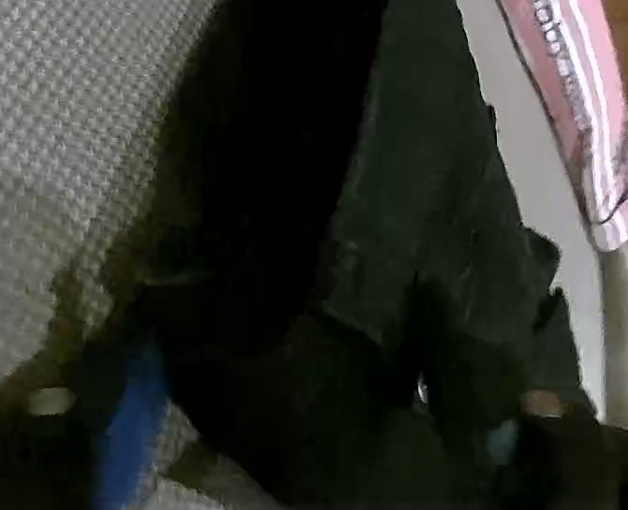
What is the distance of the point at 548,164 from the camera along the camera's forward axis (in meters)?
0.583

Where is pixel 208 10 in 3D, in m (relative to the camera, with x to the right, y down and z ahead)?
(-0.029, -0.065, 0.144)

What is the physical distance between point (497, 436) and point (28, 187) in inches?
3.52

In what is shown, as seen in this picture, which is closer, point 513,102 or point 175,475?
point 175,475

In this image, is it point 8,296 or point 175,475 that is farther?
point 175,475

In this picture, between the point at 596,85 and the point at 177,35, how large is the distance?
0.582 metres

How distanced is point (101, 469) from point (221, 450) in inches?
2.31

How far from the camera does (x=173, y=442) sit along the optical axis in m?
0.117

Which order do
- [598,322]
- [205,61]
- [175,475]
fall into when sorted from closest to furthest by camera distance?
[175,475], [205,61], [598,322]

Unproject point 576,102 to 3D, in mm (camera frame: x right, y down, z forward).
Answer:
(298, -160, 585)

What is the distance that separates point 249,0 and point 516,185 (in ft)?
1.037

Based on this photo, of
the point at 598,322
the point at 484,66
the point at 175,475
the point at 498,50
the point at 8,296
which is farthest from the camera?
the point at 598,322

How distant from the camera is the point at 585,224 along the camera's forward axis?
0.794 m

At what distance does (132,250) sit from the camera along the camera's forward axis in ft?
0.379

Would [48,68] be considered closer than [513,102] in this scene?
Yes

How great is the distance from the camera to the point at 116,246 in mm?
112

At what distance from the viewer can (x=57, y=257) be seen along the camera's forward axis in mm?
99

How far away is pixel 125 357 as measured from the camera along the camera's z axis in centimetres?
9.2

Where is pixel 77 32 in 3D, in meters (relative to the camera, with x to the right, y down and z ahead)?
(-0.050, -0.045, 0.106)

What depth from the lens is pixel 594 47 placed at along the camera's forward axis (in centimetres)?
54.5

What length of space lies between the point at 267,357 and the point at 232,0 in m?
0.106

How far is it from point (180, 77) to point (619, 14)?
0.757 metres

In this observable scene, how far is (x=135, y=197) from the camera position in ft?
0.384
